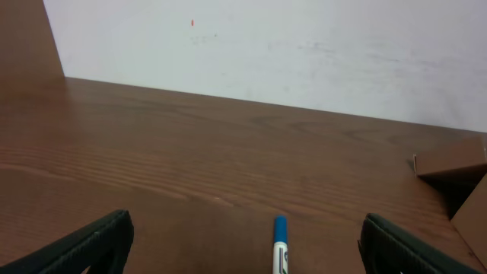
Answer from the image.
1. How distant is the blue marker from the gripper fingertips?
0.189 meters away.
